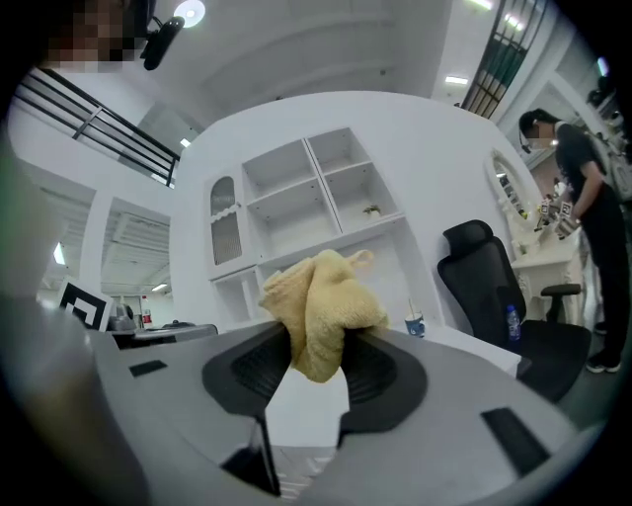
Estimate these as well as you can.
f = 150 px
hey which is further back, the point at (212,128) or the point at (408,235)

point at (212,128)

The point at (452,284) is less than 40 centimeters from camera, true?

no

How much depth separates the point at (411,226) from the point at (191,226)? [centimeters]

57.9

